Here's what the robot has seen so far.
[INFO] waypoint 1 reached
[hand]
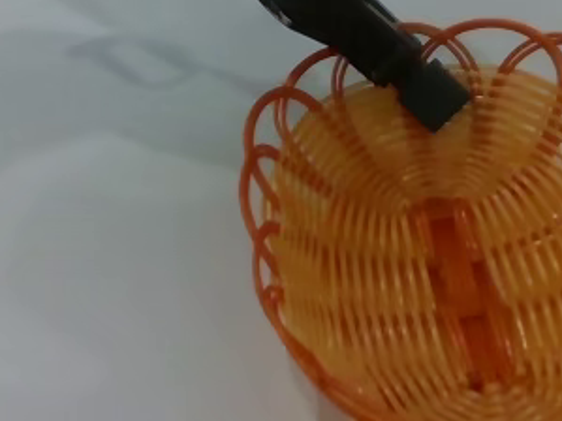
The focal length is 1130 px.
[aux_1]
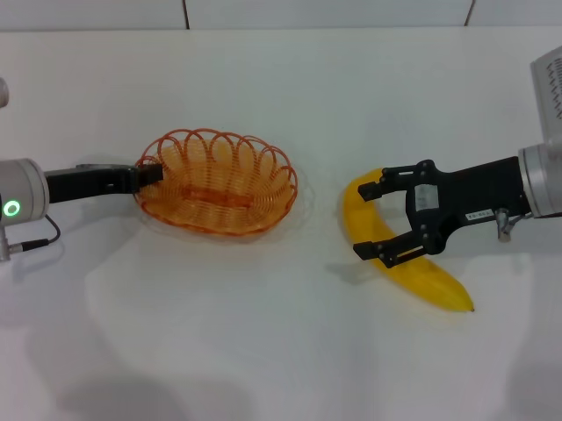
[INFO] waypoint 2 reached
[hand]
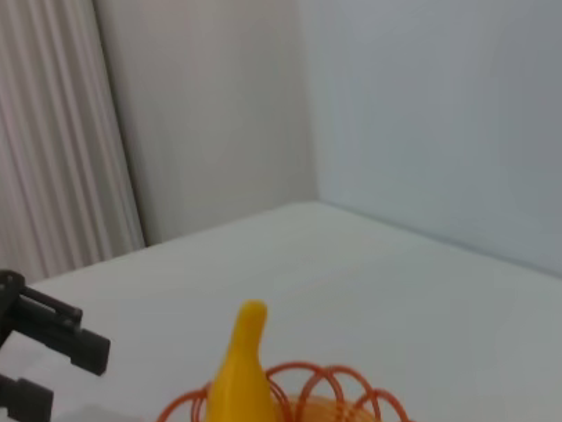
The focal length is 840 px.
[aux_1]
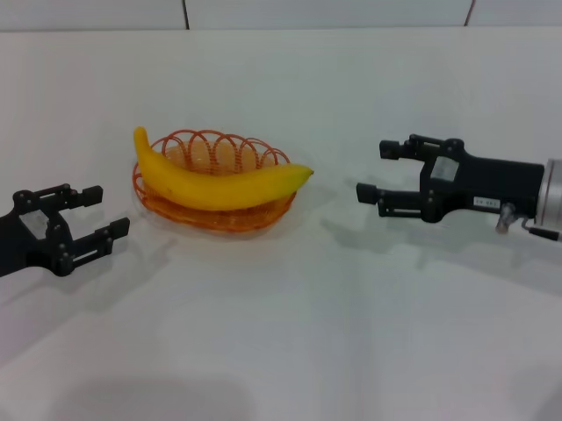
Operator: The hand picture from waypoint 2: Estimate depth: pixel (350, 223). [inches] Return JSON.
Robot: {"estimate_in": 29.6}
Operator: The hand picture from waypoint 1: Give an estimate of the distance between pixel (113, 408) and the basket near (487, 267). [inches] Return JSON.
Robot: {"estimate_in": 4.6}
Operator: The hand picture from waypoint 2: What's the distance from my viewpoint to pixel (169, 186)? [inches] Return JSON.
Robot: {"estimate_in": 49.5}
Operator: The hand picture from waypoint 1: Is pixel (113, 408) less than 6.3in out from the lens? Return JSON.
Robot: {"estimate": false}
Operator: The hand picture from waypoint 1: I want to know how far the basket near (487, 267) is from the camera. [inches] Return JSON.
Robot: {"estimate_in": 13.6}
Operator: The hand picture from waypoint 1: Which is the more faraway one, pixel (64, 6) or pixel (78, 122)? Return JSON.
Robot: {"estimate": "pixel (64, 6)"}
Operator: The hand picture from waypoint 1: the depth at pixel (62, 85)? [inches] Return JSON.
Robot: {"estimate_in": 17.9}
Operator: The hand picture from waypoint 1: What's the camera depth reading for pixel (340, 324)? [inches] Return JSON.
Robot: {"estimate_in": 13.0}
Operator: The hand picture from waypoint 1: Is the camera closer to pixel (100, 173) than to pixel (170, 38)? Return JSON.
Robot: {"estimate": true}
